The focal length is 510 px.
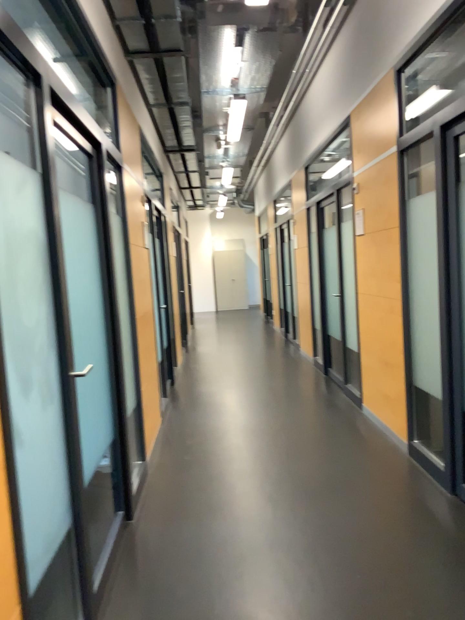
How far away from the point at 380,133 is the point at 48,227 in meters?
2.59

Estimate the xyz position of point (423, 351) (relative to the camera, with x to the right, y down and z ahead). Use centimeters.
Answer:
(117, 27, 317)

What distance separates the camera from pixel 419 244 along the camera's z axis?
3139 mm

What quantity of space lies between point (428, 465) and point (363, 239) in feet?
5.52

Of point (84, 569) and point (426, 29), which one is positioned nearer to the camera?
point (84, 569)

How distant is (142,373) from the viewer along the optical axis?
12.2 ft

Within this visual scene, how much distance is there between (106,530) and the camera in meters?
2.63

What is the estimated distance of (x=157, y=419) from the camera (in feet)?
13.9

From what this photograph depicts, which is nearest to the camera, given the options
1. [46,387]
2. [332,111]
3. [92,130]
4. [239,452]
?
[46,387]

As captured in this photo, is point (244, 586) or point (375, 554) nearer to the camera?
point (244, 586)

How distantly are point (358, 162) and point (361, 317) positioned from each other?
1.22 m

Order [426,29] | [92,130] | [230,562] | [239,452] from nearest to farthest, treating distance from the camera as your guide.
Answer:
[230,562]
[92,130]
[426,29]
[239,452]

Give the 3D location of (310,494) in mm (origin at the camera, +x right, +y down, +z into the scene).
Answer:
(450, 1092, 3023)

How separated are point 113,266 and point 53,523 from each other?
1619mm

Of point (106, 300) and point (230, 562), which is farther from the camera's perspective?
point (106, 300)

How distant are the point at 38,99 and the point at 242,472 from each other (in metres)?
2.54

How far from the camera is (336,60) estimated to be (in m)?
4.51

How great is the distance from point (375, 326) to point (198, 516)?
199 centimetres

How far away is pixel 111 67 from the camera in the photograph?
137 inches

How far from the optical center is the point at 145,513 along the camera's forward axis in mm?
2896

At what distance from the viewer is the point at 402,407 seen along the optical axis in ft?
12.0

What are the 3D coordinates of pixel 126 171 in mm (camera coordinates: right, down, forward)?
(-728, -922, 3482)

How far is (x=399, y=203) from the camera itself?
3.49 meters
